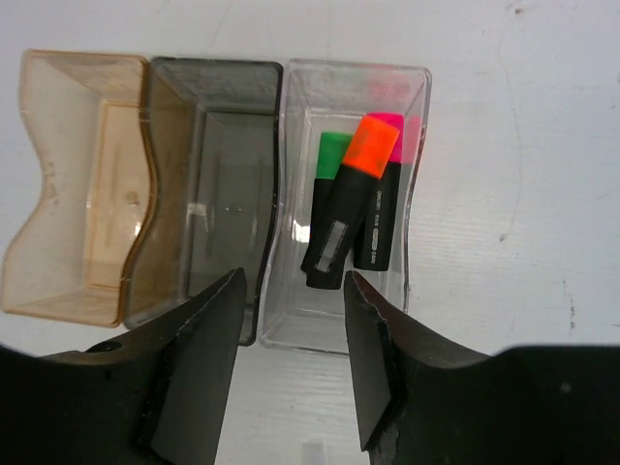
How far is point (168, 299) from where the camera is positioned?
26.8 centimetres

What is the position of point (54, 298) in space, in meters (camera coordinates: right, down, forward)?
(-0.177, 0.042, 0.259)

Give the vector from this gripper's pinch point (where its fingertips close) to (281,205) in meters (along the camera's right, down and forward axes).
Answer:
(-0.011, -0.036, 0.083)

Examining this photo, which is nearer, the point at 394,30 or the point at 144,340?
the point at 144,340

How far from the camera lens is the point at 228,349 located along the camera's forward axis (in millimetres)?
120

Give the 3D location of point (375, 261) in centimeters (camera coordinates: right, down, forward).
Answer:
(4.2, 1.5, 24.3)

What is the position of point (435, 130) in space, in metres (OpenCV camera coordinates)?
(0.087, -0.075, 0.264)

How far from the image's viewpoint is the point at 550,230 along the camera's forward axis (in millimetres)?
255

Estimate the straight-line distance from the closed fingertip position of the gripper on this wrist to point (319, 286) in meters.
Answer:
0.104

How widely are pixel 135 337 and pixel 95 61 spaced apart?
210mm

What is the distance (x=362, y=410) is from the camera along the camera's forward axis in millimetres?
102

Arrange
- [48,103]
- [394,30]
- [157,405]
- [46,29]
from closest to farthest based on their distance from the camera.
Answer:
[157,405], [48,103], [394,30], [46,29]

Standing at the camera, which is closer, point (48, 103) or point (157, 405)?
point (157, 405)

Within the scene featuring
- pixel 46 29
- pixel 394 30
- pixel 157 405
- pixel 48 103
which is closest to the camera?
pixel 157 405

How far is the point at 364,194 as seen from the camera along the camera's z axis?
0.238m

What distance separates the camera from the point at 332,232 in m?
0.248

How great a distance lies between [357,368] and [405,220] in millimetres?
138

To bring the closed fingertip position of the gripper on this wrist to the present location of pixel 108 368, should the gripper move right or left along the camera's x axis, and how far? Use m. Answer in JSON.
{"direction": "left", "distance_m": 0.021}

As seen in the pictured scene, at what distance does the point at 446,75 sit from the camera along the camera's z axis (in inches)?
10.36

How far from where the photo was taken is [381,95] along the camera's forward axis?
0.236 m

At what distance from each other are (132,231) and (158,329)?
0.226 metres

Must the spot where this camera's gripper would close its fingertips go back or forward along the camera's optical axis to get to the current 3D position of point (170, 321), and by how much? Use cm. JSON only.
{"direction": "back", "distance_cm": 5.7}

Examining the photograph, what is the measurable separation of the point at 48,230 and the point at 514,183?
31.9 cm

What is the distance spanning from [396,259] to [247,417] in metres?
0.158

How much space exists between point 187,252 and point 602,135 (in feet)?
0.983

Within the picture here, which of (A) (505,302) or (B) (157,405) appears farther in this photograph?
(A) (505,302)

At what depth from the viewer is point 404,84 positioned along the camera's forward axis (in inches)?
8.59
